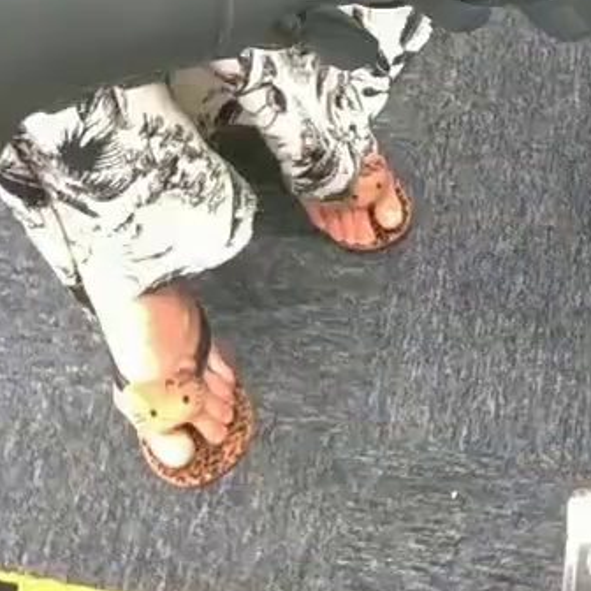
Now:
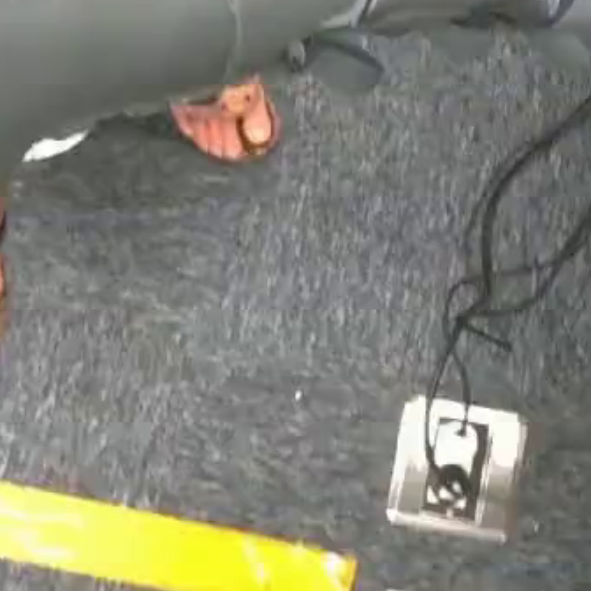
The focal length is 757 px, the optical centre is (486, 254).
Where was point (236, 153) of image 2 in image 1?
[369, 242]
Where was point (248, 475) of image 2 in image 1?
[409, 585]
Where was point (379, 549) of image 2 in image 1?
out of view
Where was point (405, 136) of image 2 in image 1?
[541, 210]
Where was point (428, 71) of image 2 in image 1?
[557, 140]
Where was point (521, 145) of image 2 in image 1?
out of view
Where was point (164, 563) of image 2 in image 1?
out of view
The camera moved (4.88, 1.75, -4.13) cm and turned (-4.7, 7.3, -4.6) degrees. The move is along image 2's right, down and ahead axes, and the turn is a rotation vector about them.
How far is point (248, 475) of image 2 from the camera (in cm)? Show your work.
Match in image 1: (409, 585)
Lens distortion: small
Corrected for the turn = (409, 585) rotated by (4.7, -7.3, 4.6) degrees = (290, 509)
Disparity in x = 290 - 248 = 42 px
Pixels from centre = 290 - 486 = -196 px
Depth = (focal length * move right - pixels from centre * move ahead) / disparity = (757 * 4.88 - (-196) * (-4.13)) / 42 = (3694.16 - 809.48) / 42 = 2884.68 / 42 = 68.7 cm
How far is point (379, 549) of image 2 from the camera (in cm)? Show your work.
Match in image 1: out of view, so can't triangulate
Depth ~ 68.8 cm
